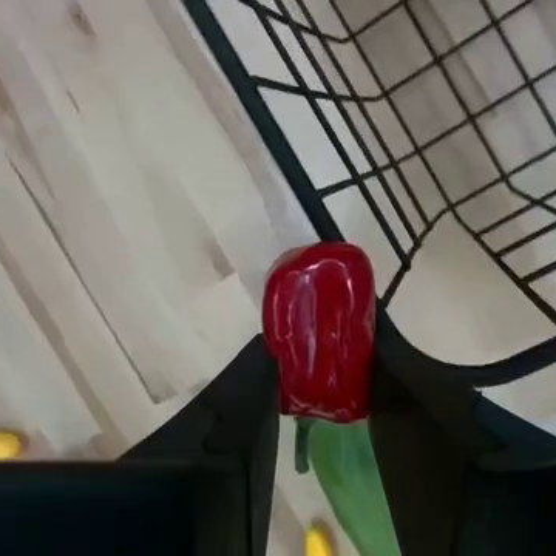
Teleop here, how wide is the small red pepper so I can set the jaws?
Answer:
2.1 centimeters.
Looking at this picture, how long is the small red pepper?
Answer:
3.3 centimeters.
